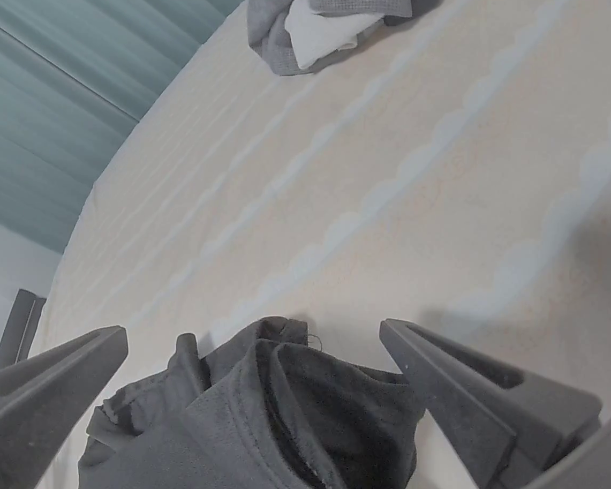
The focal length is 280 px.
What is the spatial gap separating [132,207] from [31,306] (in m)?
2.195

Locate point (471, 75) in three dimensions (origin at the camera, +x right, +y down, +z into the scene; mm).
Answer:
(107, -95, 141)

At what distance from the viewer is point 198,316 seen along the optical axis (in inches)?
8.36

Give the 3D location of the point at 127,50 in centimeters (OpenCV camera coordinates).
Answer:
(-88.8, -97.9, 100.2)

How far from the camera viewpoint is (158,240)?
1.051 ft

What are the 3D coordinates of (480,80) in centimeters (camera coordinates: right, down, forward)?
(10.8, -8.9, 13.6)

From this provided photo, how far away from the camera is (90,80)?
1035 millimetres

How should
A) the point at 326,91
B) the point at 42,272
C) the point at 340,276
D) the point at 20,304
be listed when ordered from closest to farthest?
1. the point at 340,276
2. the point at 326,91
3. the point at 20,304
4. the point at 42,272

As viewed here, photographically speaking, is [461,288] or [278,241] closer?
[461,288]

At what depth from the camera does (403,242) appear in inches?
5.51

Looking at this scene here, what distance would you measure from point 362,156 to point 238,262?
118 millimetres

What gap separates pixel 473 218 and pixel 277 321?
10.5 centimetres

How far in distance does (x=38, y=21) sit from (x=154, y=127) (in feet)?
3.700

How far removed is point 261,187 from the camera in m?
0.227

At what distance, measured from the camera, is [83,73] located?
993 millimetres

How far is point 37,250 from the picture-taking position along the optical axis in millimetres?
1749

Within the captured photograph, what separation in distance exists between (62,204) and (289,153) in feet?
7.307

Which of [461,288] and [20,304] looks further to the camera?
[20,304]

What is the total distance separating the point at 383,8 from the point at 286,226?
0.602 ft

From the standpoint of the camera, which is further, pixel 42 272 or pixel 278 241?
pixel 42 272

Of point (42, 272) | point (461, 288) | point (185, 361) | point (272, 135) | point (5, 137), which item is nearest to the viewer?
point (461, 288)

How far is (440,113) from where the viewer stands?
0.486 ft

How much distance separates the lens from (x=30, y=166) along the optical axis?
4.058 feet
